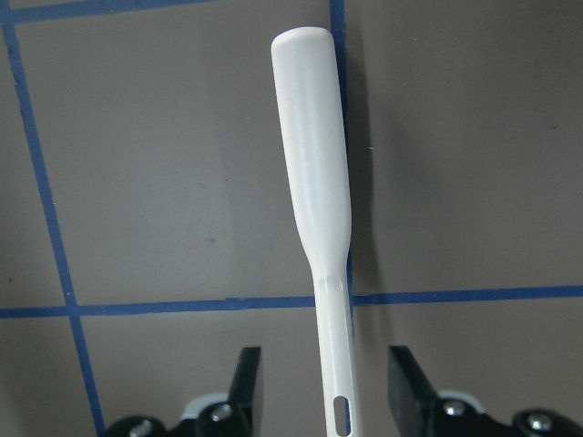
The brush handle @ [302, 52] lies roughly 17.7 cm from the fingertips.
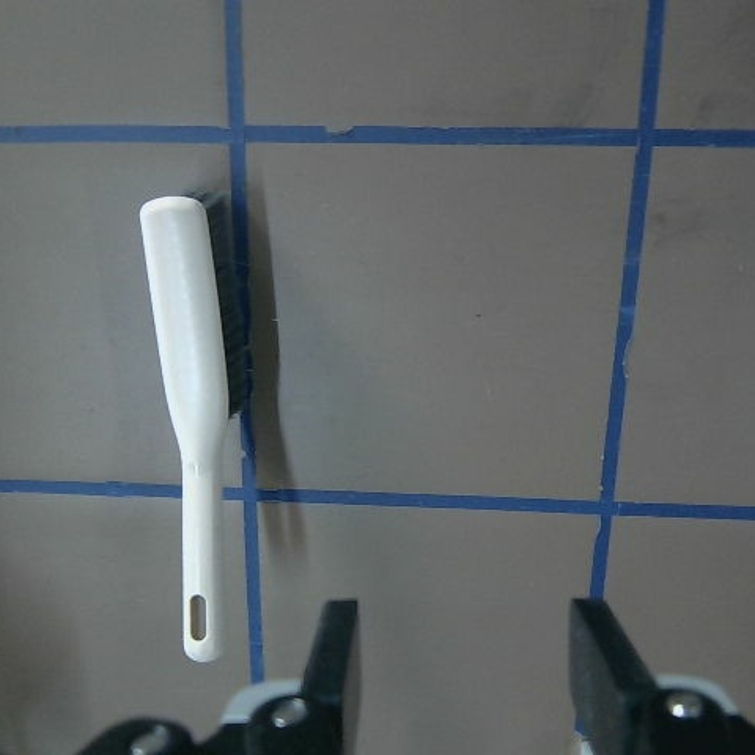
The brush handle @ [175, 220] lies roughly 31.5 cm from the fingertips.
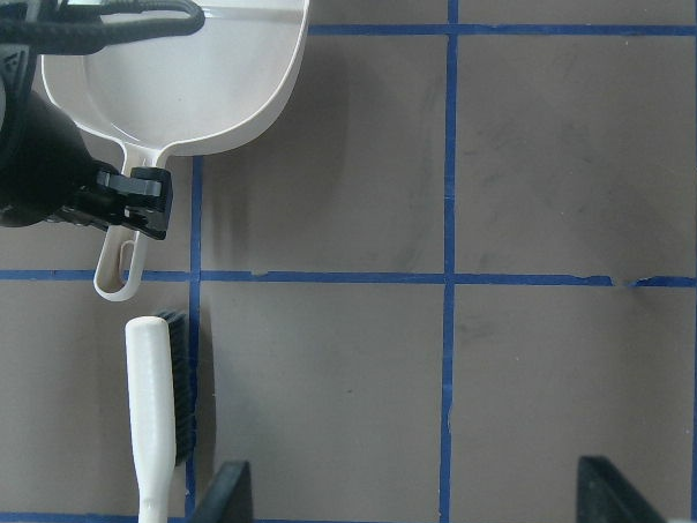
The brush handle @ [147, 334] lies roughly 36.3 cm from the fingertips.
